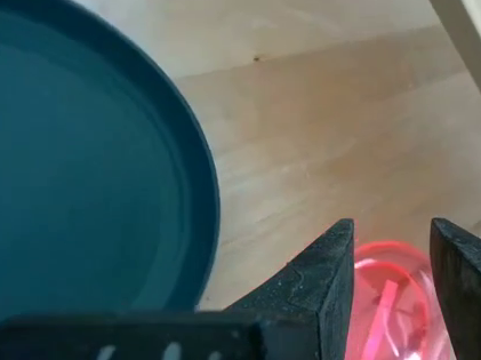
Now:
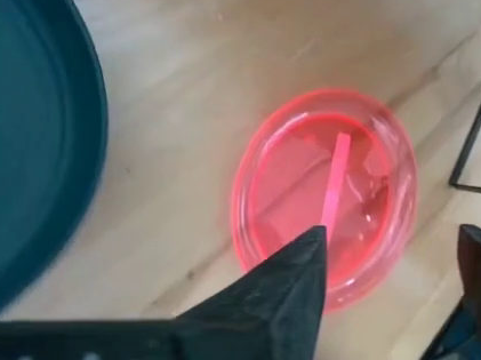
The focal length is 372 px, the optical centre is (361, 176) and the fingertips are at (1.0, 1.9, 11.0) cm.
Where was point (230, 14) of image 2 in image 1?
[318, 173]
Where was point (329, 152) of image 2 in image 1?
[377, 296]
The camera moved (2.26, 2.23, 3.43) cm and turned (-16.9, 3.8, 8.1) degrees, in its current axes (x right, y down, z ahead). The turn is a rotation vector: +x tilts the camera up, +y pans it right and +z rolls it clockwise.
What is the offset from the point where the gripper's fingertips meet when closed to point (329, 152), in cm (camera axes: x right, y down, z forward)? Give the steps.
Same point in image 1: (377, 296)
Lens distortion: small
Corrected for the turn = (377, 296) rotated by (16.9, -3.8, -8.1) degrees = (360, 181)
Shift in x = 360 − 329 = 31 px
Pixels from centre = 360 − 361 = -1 px
Depth = (focal length × move right − pixels from centre × move ahead) / shift = (372 × 2.26 − (-1) × 3.43) / 31 = (840.72 − (-3.43)) / 31 = 844.15 / 31 = 27.2 cm
Right of the camera = (x − centre x) × depth / focal length = (329 − 361) × 27.2 / 372 = -2.3 cm
Down from the camera = (y − centre y) × depth / focal length = (152 − 176) × 27.2 / 372 = -1.8 cm
Offset = (right, down, depth) − fingertips = (-2.3, -1.8, 27.2) − (1.0, 1.9, 11.0) = (-3.3, -3.7, 16.2) cm
Between the fingers? no
